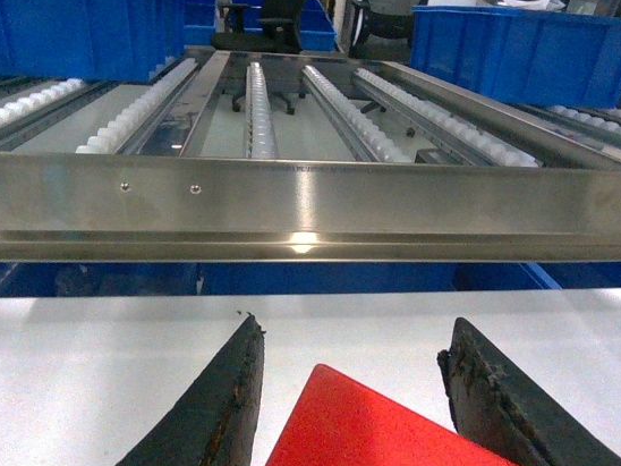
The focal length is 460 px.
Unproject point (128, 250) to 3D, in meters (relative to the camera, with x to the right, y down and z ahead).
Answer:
(-0.160, 0.015, 0.398)

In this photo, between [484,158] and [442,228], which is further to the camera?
[484,158]

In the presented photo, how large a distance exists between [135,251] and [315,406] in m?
0.359

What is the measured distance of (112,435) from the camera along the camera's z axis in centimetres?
35.7

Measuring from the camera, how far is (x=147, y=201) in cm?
37.8

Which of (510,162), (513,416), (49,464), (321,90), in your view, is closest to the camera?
(513,416)

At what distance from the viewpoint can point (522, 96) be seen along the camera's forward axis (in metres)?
0.921

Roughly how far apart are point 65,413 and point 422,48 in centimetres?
115.4

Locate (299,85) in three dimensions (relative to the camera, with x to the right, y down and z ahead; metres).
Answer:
(-0.027, -0.387, 1.185)

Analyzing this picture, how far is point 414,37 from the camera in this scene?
48.61 inches

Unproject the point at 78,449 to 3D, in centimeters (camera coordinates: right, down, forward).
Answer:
(-17.7, 16.6, 34.6)

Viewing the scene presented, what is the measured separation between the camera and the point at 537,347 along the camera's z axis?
47.5 centimetres

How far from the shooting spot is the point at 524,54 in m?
0.881

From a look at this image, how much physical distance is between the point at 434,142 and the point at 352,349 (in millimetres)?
398

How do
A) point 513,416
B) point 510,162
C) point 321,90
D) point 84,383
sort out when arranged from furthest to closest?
point 321,90, point 510,162, point 84,383, point 513,416

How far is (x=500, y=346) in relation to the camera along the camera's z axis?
0.471 meters

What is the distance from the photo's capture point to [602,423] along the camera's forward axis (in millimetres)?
407

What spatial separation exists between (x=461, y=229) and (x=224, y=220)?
0.222m

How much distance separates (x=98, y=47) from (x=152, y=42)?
3.73 inches

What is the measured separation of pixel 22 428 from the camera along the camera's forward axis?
0.355 meters

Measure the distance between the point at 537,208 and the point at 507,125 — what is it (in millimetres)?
291

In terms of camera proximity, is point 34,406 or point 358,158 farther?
point 358,158

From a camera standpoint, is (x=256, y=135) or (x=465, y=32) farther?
(x=465, y=32)
